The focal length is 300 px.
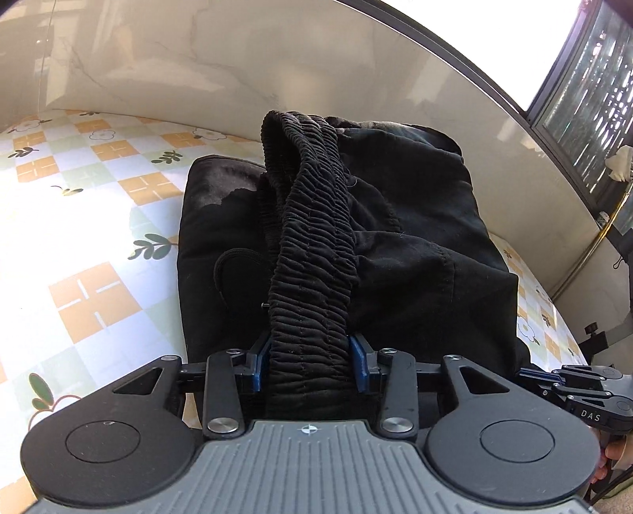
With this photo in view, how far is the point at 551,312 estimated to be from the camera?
49.1 cm

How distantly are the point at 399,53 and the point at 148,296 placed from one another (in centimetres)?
50.0

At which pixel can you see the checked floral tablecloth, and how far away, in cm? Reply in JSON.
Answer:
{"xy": [91, 297], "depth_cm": 16.0}

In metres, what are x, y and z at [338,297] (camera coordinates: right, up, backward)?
(0.011, -0.015, -0.133)

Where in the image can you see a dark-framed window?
(573, 99)

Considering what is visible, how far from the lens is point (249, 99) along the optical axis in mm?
415

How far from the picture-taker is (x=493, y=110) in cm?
44.3

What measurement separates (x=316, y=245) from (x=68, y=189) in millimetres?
275

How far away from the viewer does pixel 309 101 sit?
432mm

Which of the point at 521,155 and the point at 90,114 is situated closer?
the point at 90,114

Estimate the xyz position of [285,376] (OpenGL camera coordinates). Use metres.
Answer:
(-0.012, -0.044, -0.112)

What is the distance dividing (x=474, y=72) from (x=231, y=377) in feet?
2.368

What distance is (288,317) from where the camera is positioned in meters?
0.122

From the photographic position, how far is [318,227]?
0.139 metres

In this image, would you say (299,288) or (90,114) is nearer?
(299,288)

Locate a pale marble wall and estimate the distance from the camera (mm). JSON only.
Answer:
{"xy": [276, 59], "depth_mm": 373}

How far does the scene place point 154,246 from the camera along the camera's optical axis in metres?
0.218

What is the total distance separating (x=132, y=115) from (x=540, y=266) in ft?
4.094

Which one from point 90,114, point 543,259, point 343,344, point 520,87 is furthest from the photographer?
point 543,259

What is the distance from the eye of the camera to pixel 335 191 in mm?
149
